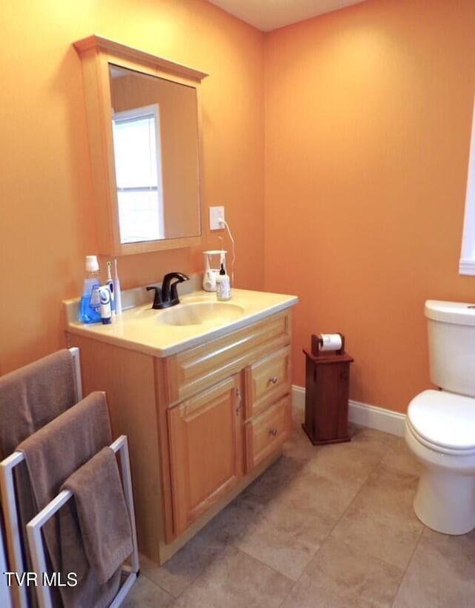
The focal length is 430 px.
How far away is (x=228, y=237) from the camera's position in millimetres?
2428

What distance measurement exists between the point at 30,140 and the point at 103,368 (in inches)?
32.6

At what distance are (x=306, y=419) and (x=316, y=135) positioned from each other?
63.6 inches

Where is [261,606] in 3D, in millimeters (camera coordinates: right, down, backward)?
(80, 1001, -1432)

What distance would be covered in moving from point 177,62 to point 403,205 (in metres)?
1.28

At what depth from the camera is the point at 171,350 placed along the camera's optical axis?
4.60 feet

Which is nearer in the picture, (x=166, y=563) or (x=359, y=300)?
(x=166, y=563)

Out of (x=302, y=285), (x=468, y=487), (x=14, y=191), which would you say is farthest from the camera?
(x=302, y=285)

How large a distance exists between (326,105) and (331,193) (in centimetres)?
47

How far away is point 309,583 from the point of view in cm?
152

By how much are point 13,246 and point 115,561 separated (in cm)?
107

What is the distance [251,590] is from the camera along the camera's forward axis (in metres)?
1.49

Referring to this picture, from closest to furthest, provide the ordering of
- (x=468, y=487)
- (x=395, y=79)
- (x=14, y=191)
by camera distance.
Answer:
1. (x=14, y=191)
2. (x=468, y=487)
3. (x=395, y=79)

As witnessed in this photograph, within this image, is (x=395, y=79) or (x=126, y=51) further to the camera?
(x=395, y=79)

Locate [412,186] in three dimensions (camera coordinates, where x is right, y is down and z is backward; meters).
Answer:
(0.87, -0.59, -2.17)

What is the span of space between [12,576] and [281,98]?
2481mm

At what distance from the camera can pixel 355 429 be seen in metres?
2.53

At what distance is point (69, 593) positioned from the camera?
1.23 meters

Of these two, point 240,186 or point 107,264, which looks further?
point 240,186

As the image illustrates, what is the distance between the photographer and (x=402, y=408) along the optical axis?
2424mm

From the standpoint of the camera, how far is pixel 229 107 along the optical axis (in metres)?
2.30

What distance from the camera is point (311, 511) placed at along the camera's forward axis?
1.88 metres

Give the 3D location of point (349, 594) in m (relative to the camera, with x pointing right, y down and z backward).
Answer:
(0.38, 0.99, -1.48)
